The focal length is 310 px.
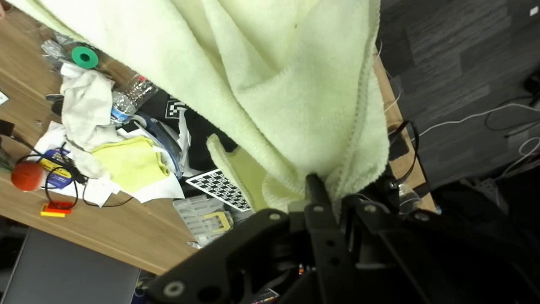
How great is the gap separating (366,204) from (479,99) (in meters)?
2.264

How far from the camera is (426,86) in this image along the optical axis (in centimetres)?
182.9

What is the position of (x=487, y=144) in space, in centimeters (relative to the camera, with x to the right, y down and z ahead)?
(160.8, -6.8, 230.5)

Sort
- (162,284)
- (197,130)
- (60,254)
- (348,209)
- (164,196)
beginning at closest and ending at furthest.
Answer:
(162,284), (348,209), (197,130), (164,196), (60,254)

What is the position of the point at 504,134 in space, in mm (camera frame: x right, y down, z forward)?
(1695, -138, 2254)

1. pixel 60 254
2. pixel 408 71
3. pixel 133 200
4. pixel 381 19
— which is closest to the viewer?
pixel 133 200

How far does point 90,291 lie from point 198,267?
1428 millimetres

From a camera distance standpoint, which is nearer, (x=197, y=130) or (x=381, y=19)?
(x=197, y=130)

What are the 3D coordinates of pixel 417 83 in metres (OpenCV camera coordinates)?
(0.853, -0.408, 1.804)

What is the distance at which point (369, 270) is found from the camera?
3.74 inches

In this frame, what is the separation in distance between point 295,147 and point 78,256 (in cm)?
138.1

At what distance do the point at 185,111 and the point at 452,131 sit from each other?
79.74 inches

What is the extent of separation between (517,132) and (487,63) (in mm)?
829

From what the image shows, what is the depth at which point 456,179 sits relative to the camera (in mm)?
2587

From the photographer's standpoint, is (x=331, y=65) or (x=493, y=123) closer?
(x=331, y=65)

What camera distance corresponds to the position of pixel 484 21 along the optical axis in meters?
1.582

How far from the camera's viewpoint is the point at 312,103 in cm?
16.1

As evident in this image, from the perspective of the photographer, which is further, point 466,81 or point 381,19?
point 466,81

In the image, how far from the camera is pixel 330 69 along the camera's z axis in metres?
0.157

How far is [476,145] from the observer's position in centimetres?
229.4

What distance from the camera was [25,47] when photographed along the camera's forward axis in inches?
25.34

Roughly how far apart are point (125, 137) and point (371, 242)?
0.799 metres

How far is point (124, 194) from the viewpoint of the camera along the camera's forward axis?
1008 mm
